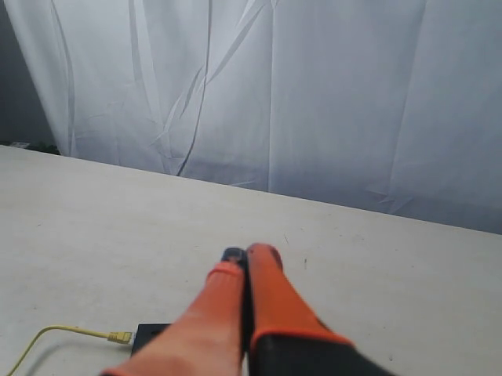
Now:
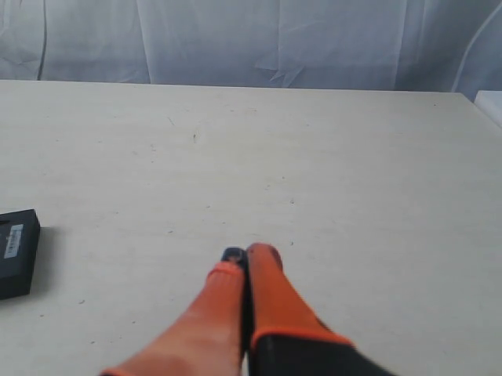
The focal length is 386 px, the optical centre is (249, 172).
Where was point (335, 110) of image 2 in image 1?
[442, 253]
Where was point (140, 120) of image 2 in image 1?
[259, 235]
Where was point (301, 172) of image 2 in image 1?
[401, 326]
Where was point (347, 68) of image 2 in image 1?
[459, 205]
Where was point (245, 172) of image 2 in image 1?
[348, 315]
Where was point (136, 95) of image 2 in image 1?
[258, 206]
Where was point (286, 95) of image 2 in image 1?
[393, 226]
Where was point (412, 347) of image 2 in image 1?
out of view
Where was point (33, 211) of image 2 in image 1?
hidden
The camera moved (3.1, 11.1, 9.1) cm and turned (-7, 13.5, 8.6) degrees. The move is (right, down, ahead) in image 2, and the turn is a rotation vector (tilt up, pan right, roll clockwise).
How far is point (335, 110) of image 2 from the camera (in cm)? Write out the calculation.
Match in image 1: (442, 253)
Lens distortion: small
With the camera's turn undone = (442, 253) rotated by (7, -13.5, -8.6) degrees = (342, 180)
Disparity in y = 180 − 110 = 70 px
Pixels from centre = 180 − 172 = 8 px
Depth = (focal length × move down − pixels from centre × move ahead) ÷ disparity = (386 × 11.1 − 8 × 9.1) ÷ 70 = (4284.6 − 72.8) ÷ 70 = 4211.8 ÷ 70 = 60.2 cm
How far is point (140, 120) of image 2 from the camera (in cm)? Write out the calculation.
Match in image 1: (259, 235)
Lens distortion: small
With the camera's turn undone = (259, 235) rotated by (7, -13.5, -8.6) degrees = (173, 193)
Disparity in y = 193 − 120 = 73 px
Pixels from centre = 193 − 172 = 21 px
Depth = (focal length × move down − pixels from centre × move ahead) ÷ disparity = (386 × 11.1 − 21 × 9.1) ÷ 73 = (4284.6 − 191.1) ÷ 73 = 4093.5 ÷ 73 = 56.1 cm
